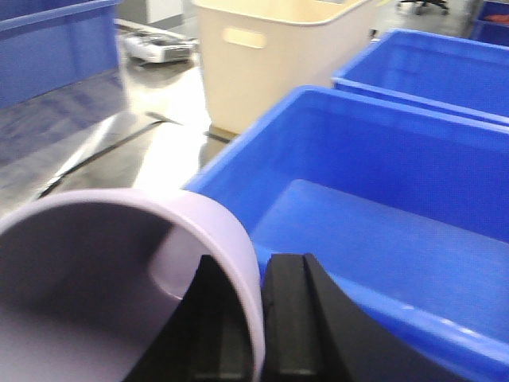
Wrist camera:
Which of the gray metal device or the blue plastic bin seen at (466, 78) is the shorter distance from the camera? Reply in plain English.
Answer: The blue plastic bin is in front.
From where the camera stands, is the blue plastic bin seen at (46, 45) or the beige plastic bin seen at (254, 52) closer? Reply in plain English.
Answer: The beige plastic bin is closer.
